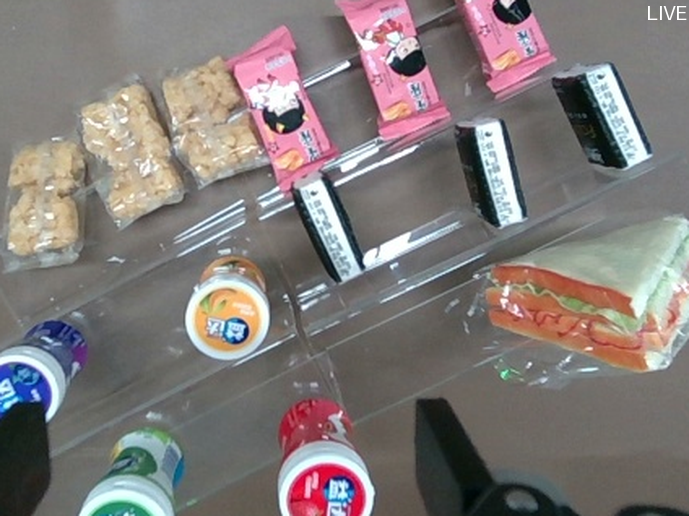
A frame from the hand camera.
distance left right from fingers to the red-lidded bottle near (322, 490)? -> 3.5 centimeters right, more or less.
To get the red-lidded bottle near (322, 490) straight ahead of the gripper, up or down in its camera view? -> Shift down.
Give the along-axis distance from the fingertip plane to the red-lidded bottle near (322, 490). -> Approx. 18.5 centimeters.
